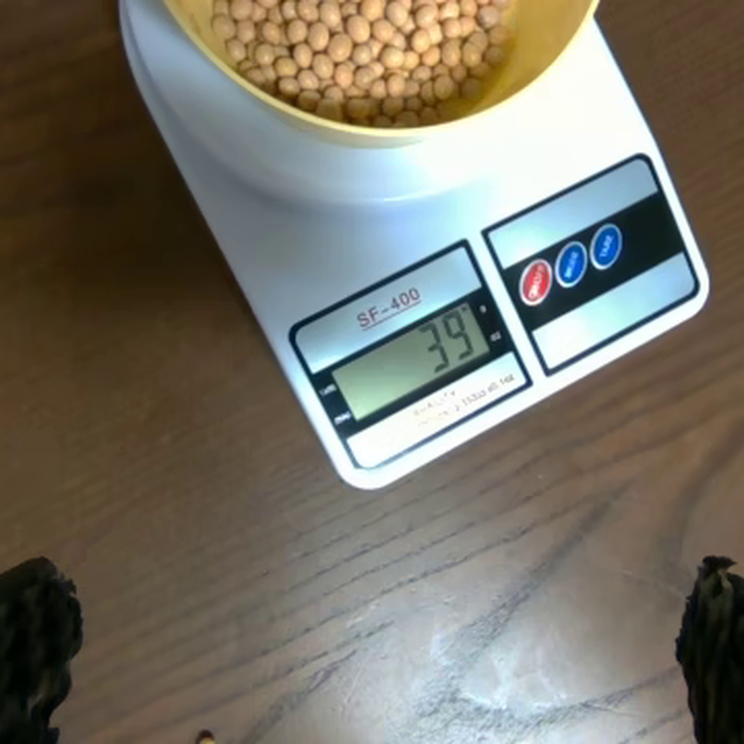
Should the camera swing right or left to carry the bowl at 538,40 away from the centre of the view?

left

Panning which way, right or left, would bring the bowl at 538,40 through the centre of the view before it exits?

right

